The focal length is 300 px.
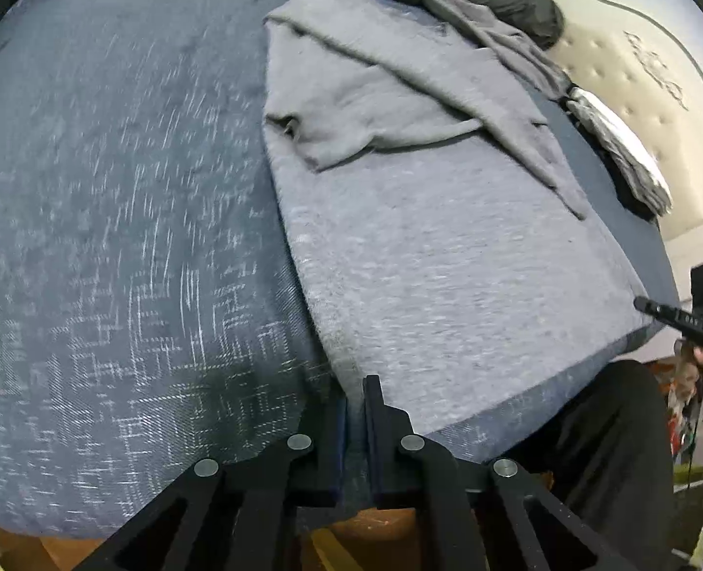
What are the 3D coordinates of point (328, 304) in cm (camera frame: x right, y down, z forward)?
(-1.2, 1.0, 15.6)

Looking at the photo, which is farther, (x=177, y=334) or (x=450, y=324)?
(x=450, y=324)

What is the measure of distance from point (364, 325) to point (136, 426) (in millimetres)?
134

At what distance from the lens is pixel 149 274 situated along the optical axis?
0.449 ft

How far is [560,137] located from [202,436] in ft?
2.34

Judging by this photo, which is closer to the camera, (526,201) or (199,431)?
(199,431)

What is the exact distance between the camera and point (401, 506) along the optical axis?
6.3cm

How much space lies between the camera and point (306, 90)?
0.747ft

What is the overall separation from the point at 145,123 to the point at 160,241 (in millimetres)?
109

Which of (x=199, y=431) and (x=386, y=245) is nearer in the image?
(x=199, y=431)

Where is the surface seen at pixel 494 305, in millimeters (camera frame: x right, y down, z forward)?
(107, 14, 208)

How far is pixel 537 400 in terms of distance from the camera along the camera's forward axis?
196mm

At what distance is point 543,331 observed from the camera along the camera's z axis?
218 millimetres

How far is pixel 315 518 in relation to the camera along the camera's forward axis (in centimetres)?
11.2

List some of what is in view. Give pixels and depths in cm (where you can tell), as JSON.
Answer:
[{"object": "blue patterned bedspread", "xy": [106, 212], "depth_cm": 13.5}, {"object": "cream headboard", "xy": [670, 90]}]

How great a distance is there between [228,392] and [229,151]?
0.15 m

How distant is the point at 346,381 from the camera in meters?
0.13

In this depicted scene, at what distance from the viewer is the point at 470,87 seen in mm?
328
